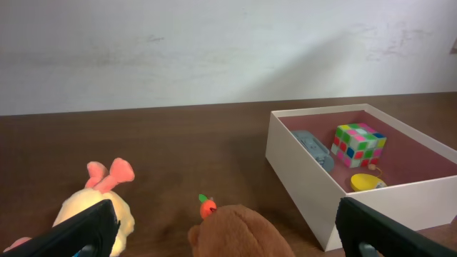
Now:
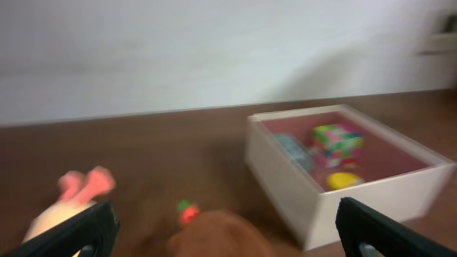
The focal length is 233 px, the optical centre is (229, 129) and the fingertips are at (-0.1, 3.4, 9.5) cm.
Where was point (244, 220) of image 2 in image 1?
[262, 217]
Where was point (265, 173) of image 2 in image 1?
[283, 170]
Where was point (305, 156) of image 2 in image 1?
[324, 155]
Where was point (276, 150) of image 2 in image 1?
[297, 148]
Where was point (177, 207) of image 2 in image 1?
[197, 199]
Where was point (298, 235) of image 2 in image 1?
[319, 234]
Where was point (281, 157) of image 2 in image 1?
[303, 155]
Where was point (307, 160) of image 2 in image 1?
[327, 159]
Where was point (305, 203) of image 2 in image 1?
[327, 204]
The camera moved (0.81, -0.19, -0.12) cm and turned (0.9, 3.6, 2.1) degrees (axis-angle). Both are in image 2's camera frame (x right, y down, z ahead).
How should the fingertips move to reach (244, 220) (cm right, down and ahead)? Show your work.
Same point in image 1: (262, 217)
Lens distortion: small
With the camera's turn undone = (262, 217) rotated by (-0.9, -3.6, -2.1) degrees = (251, 220)
Shift in x = 251 - 244 = 7 px, too small to triangulate
Depth by eye ≈ 31.2 cm
Right of the camera ≈ 2.0 cm
Down from the camera ≈ 12.4 cm
Offset = (right, down, depth) - fingertips = (2.0, 12.4, 31.2) - (-0.1, 3.4, 9.5) = (2.1, 9.0, 21.7) cm
Would closing now pinch that exact spot? no
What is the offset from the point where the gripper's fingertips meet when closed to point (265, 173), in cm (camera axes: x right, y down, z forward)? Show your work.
Same point in image 1: (283, 170)
Lens distortion: small
With the camera's turn undone = (283, 170) rotated by (-0.9, -3.6, -2.1) degrees = (269, 172)
Shift in x = 269 - 265 = 4 px, too small to triangulate
Depth by eye ≈ 35.6 cm
Right of the camera = (x - centre x) × depth / focal length = (265 - 229) × 35.6 / 233 = 5.5 cm
Down from the camera = (y - centre y) × depth / focal length = (173 - 129) × 35.6 / 233 = 6.7 cm
Offset = (right, down, depth) - fingertips = (5.5, 6.7, 35.6) - (-0.1, 3.4, 9.5) = (5.6, 3.3, 26.1) cm
Would closing now pinch that exact spot? no
